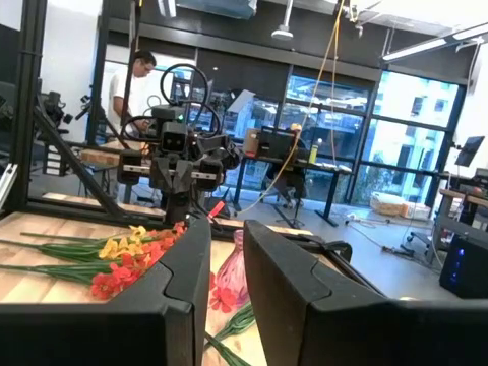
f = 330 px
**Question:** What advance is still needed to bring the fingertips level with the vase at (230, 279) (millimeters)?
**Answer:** 312 millimeters

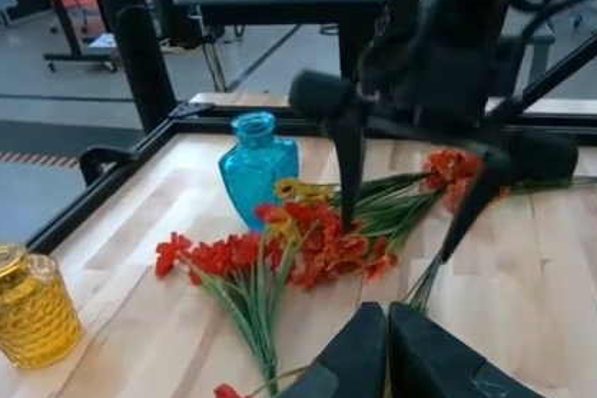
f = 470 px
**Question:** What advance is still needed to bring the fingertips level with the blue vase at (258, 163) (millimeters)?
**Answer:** 384 millimeters

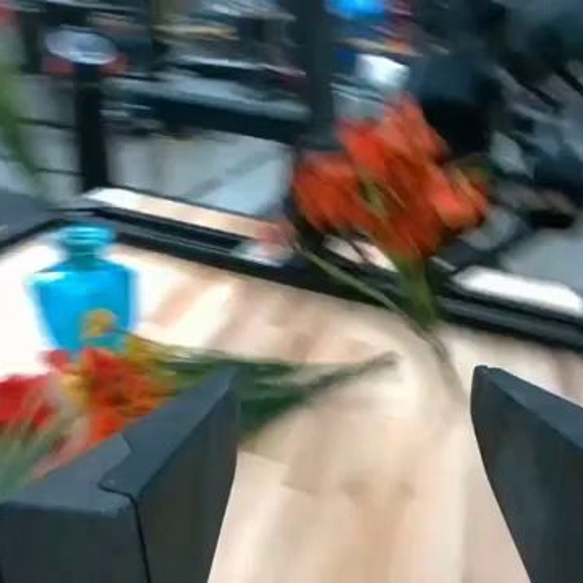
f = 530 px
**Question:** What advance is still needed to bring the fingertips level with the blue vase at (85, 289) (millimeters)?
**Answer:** 309 millimeters

